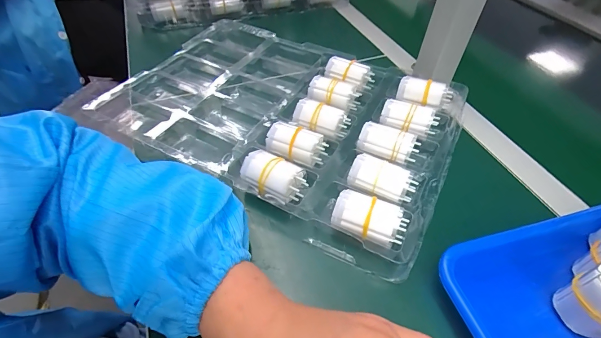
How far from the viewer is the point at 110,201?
0.748 ft

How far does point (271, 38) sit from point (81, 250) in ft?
1.322

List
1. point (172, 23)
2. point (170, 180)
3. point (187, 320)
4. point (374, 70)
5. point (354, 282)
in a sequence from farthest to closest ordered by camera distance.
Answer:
point (172, 23), point (374, 70), point (354, 282), point (170, 180), point (187, 320)

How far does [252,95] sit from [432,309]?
340 millimetres

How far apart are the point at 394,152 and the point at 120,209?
262 millimetres

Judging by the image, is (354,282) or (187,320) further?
(354,282)

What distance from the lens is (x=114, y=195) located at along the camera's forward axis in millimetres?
232

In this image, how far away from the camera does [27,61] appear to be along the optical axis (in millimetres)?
945

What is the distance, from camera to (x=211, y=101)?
0.433 m

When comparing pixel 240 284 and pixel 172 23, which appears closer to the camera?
pixel 240 284

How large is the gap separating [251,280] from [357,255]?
113 mm

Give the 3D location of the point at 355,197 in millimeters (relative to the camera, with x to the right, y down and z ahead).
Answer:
(50, 26, 293)

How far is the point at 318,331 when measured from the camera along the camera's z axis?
0.180 m

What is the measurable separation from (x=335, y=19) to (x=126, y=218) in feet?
2.003

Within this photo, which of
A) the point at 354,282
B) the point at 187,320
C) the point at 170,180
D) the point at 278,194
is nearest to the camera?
the point at 187,320

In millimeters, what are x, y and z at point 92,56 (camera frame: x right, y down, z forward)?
(-715, -386, 1108)

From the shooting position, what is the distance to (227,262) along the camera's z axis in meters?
0.225

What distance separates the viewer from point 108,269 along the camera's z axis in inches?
8.91

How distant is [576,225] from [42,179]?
436mm

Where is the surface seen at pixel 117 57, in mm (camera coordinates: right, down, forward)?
(-632, -384, 1114)

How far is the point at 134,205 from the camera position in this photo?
228 mm

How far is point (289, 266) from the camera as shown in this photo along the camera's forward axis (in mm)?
289

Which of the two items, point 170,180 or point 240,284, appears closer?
point 240,284
